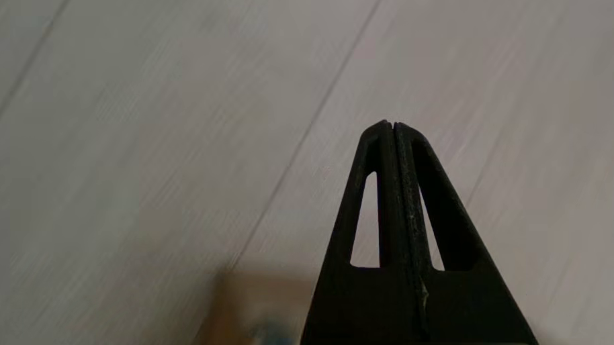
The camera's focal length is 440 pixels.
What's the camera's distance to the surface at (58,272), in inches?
15.2 in
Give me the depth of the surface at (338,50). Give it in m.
0.430 m
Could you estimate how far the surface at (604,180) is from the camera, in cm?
59.0 cm
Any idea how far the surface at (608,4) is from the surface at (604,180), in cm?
25.1 cm
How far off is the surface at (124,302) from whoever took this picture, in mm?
405 mm
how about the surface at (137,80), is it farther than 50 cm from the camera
No
